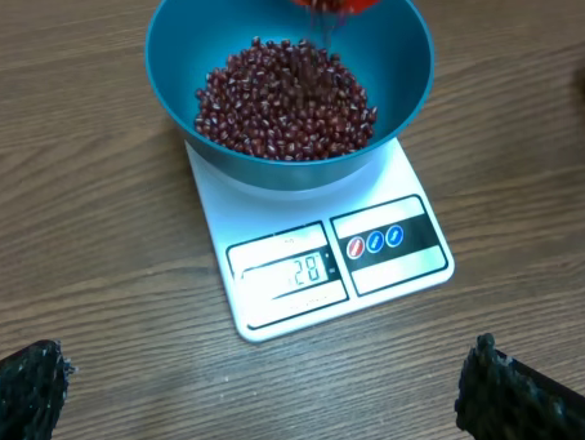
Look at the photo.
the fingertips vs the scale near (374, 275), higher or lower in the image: lower
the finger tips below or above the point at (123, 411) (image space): above
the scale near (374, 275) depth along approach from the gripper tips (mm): 160
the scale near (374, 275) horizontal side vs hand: right
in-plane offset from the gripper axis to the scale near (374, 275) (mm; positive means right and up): [68, -83]
